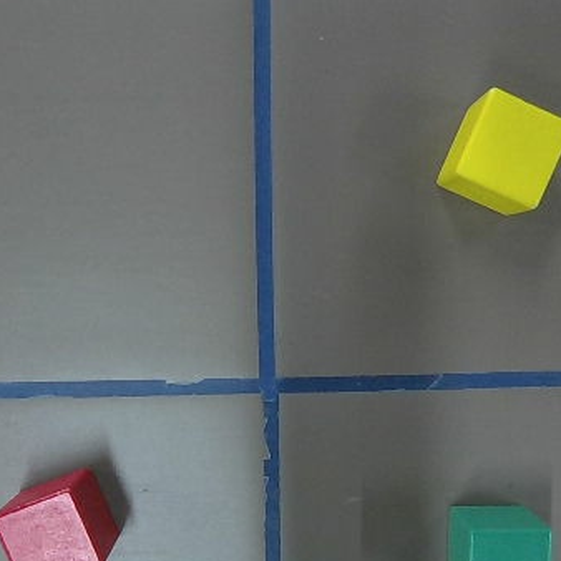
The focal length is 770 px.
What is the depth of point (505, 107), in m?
0.37
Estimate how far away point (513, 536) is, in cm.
42.0
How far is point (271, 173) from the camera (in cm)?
41.0
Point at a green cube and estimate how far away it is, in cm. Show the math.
Location: (497, 543)
Endpoints: (448, 558), (551, 558)
Span in pixels = 551 - 448 = 103 px
Actual span ≈ 5.8 cm
Depth = focal length × actual span / span in pixels = 770 × 5.8 / 103 = 43.4 cm
